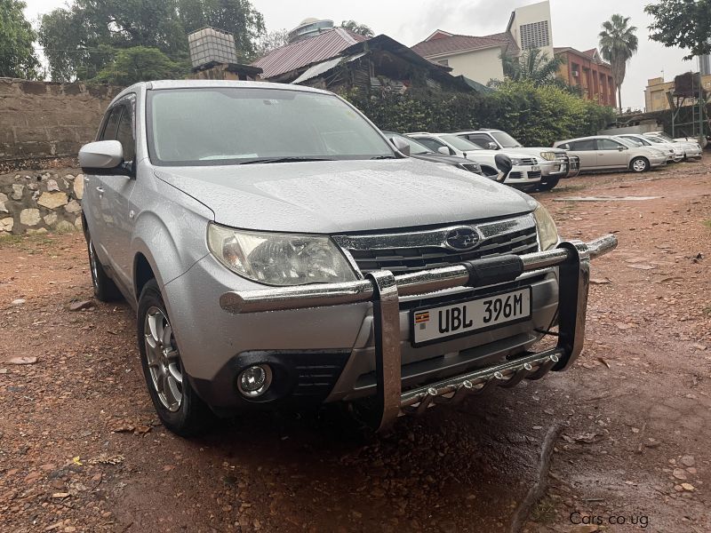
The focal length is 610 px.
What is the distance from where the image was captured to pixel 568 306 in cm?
253

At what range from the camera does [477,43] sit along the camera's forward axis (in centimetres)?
4328

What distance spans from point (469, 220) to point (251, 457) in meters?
1.36

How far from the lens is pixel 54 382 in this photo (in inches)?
134

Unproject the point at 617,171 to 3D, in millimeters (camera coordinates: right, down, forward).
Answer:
(8423, -3046, 19766)

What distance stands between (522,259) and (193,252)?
3.96 feet

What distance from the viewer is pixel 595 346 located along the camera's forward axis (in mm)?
3891

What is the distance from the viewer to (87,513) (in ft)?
7.36

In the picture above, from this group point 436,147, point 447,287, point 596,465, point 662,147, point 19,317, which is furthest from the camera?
point 662,147

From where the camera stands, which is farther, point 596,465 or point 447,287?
point 596,465

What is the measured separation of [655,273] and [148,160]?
448cm

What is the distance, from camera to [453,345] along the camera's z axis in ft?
7.57

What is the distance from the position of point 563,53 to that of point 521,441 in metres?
55.3

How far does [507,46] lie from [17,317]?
143 feet

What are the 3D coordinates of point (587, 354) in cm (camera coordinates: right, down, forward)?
(143, 54, 378)

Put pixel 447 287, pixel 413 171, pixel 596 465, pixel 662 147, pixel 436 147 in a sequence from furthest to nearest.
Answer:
1. pixel 662 147
2. pixel 436 147
3. pixel 413 171
4. pixel 596 465
5. pixel 447 287

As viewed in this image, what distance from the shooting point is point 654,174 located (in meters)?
17.5

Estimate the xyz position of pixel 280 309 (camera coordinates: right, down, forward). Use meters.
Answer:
(-0.24, 0.14, 1.93)

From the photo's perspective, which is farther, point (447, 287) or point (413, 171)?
point (413, 171)

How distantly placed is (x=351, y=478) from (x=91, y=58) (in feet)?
142

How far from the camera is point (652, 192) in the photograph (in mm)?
12227

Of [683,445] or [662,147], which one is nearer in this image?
[683,445]

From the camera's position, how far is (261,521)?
2.21 meters
